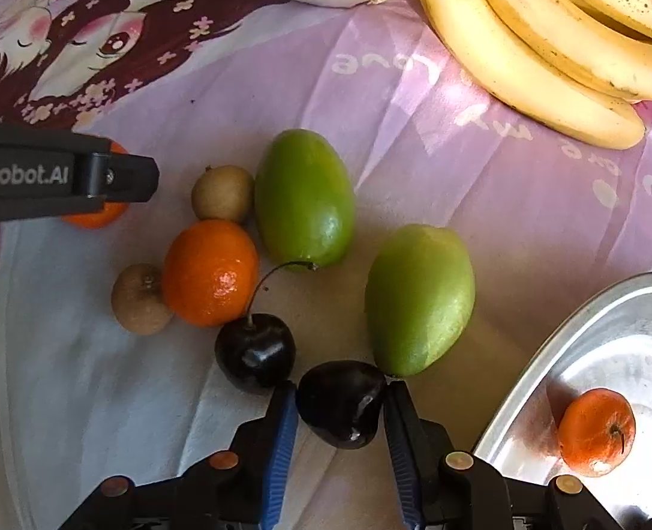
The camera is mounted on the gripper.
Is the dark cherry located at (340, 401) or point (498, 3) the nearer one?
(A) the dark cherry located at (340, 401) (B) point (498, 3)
(A)

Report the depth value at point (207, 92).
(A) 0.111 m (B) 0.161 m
(B)

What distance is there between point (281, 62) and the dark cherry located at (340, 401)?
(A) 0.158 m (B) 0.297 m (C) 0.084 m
(A)

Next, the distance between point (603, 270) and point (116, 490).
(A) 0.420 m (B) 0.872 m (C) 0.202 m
(C)

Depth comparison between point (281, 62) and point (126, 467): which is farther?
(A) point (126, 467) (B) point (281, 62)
(B)

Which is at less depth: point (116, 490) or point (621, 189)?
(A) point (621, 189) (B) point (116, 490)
(B)

